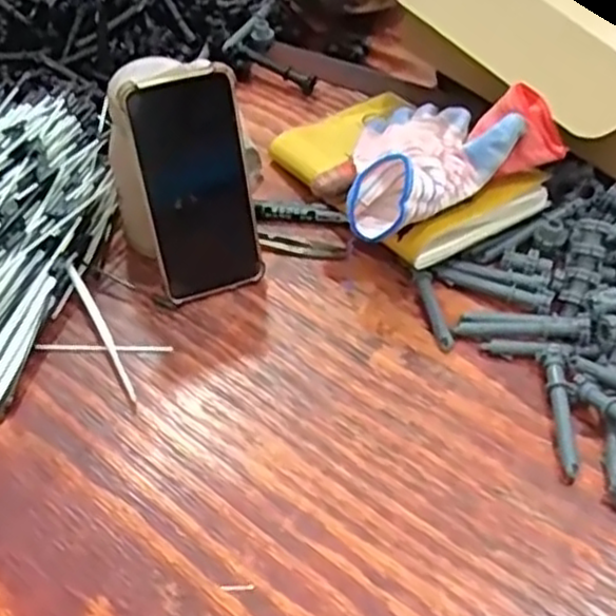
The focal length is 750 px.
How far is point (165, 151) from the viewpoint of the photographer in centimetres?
51.3

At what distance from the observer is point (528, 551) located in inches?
17.60

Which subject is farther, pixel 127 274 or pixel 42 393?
pixel 127 274

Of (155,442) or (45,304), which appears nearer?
(155,442)

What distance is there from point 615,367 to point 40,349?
0.40m

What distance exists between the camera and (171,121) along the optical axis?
50.4cm

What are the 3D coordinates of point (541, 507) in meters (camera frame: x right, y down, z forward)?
(0.144, 0.123, 0.465)

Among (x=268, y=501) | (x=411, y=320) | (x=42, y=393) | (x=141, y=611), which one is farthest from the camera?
(x=411, y=320)

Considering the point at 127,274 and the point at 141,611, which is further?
the point at 127,274

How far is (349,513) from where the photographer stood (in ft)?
1.51

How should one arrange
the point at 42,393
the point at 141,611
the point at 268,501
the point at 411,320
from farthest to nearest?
1. the point at 411,320
2. the point at 42,393
3. the point at 268,501
4. the point at 141,611

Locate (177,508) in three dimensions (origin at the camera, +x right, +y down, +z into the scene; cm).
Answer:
(-8.1, 12.4, 46.5)

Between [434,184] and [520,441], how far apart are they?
0.605ft

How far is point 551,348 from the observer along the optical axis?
0.53m

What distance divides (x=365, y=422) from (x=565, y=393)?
0.14 meters

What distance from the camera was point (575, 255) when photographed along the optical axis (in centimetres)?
57.1

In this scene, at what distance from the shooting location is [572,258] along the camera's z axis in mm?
571

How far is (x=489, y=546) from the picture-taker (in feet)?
1.47

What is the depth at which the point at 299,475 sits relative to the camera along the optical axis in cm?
47.6

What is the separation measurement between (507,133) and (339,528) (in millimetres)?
318

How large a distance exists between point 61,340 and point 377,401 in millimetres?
233

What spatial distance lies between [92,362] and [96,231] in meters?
0.12

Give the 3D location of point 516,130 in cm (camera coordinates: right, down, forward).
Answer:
(15.8, -13.4, 56.9)
